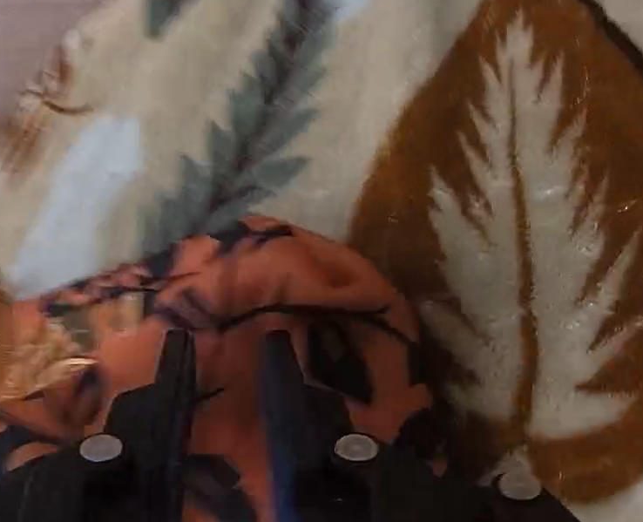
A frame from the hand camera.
Pixel (314, 301) vs pixel (98, 84), which is nearer the lens?
Answer:
pixel (314, 301)
What's the range from the camera to pixel (344, 340)? (Unit: mm) Just the number.
Answer:
106
300 mm: is pixel (429, 218) farther than that from the camera?
Answer:
No.
What's the depth of pixel (145, 349) in this frame? (Unit: mm) Just the number.
Answer:
120
Give the 3D distance separating pixel (98, 84) and pixel (145, 349). (Unit: mm) Just the number.
Answer:
179
